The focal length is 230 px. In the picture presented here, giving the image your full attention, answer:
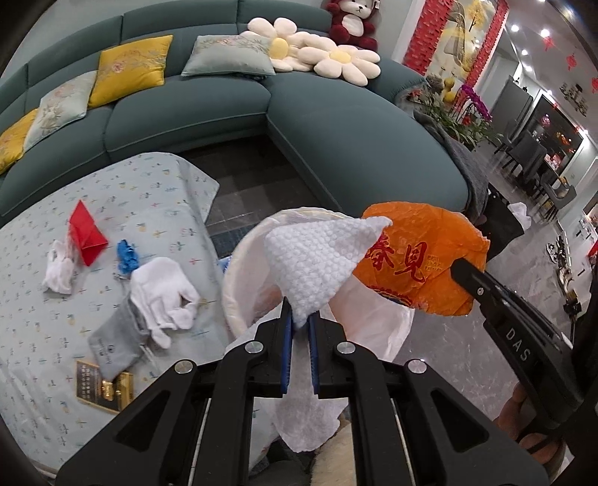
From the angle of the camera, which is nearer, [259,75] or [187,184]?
[187,184]

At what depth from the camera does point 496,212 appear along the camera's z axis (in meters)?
0.827

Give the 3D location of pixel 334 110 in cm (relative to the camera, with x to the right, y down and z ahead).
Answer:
(12.7, -48.4, 73.5)

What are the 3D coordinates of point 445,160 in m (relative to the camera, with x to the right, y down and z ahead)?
(0.560, -0.318, 0.718)

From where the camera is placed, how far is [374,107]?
2.755ft

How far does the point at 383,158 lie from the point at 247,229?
0.553 meters

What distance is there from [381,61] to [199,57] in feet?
3.553

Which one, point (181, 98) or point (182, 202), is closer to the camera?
point (182, 202)

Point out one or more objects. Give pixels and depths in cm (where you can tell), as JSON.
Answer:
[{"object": "white textured paper towel", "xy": [318, 261], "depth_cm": 11.6}, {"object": "blue scrap", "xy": [125, 254], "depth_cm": 25.0}, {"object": "red packet", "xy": [86, 232]}, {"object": "dark card", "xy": [100, 385]}, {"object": "white glove", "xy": [164, 292], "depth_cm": 23.3}, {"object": "white crumpled tissue", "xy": [58, 269]}]

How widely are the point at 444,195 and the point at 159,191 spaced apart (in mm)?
765

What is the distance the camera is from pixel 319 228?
0.413ft

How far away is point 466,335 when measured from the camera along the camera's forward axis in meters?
0.781

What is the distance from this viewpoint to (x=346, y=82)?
1.025 m

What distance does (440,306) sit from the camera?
6.16 inches

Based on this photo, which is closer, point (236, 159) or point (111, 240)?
point (111, 240)

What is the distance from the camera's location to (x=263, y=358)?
0.073 metres

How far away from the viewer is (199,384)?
0.199ft

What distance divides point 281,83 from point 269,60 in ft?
0.551
